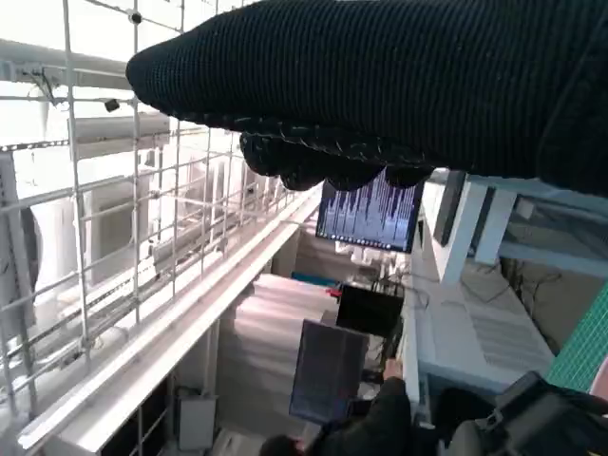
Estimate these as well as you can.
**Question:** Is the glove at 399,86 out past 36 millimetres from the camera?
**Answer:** yes

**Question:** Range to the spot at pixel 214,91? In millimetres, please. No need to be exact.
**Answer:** 70 millimetres

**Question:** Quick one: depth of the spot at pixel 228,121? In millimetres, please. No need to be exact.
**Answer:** 73 millimetres

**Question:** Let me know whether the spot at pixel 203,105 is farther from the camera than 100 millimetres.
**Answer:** no

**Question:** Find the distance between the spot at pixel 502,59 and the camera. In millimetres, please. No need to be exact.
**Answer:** 53 millimetres

